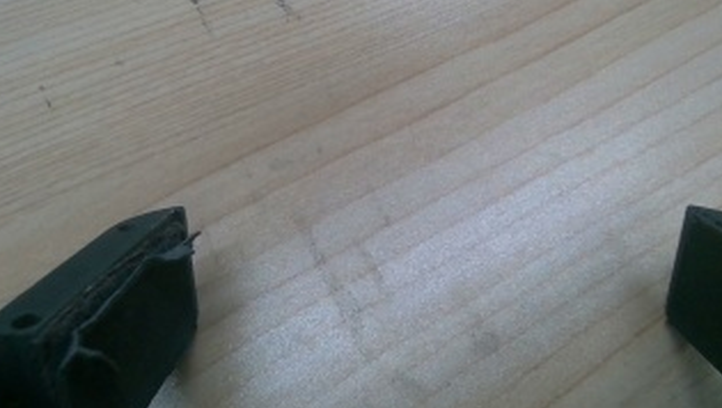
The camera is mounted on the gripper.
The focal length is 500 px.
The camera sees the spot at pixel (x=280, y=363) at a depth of 4 inches.
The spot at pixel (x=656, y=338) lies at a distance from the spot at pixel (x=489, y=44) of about 3 inches.
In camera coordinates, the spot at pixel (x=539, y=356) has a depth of 4 inches.
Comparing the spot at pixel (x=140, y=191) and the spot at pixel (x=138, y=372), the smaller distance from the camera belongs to the spot at pixel (x=138, y=372).
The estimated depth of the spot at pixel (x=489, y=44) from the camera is 5 inches.
